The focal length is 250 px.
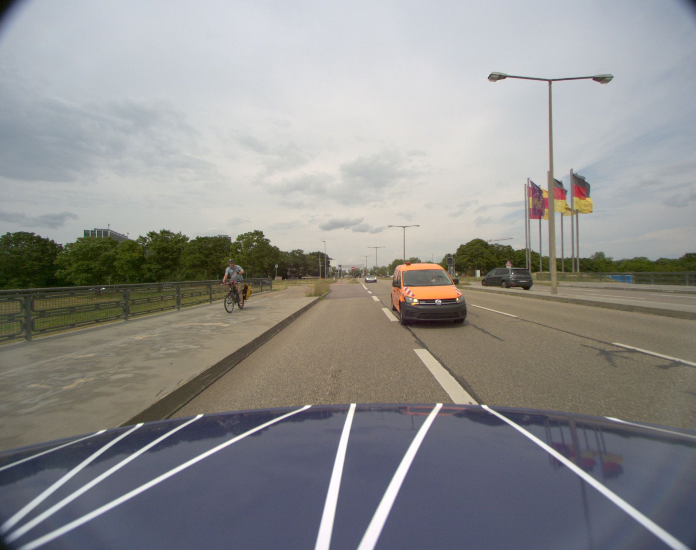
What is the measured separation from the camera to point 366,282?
1786 inches

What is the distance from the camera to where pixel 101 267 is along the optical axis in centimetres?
5047

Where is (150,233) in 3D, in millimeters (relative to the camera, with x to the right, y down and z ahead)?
(-39997, -8257, 52898)

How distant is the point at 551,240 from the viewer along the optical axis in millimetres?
11545

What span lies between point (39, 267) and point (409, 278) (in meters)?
74.6

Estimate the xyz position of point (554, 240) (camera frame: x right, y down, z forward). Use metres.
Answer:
(9.51, -1.55, 11.49)

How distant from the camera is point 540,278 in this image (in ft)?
52.1

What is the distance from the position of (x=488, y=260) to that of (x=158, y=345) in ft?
264

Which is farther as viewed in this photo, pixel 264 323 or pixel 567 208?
pixel 567 208

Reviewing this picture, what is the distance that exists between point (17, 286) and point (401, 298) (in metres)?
109

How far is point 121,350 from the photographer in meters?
5.29

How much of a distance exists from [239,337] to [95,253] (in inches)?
2543

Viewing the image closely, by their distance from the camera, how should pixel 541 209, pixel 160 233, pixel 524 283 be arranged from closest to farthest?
pixel 524 283
pixel 541 209
pixel 160 233

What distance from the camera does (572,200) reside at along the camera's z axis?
146 ft

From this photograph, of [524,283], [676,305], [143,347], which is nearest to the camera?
[143,347]

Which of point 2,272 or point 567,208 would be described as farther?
point 2,272

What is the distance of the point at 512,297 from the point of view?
44.4 feet

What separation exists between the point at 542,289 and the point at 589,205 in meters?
46.0

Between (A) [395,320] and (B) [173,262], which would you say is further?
(B) [173,262]

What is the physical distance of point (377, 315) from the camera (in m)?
11.0

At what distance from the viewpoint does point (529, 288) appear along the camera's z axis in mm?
15812

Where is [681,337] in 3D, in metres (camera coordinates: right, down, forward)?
(7.72, 1.44, 5.70)

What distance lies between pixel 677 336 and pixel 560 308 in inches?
180
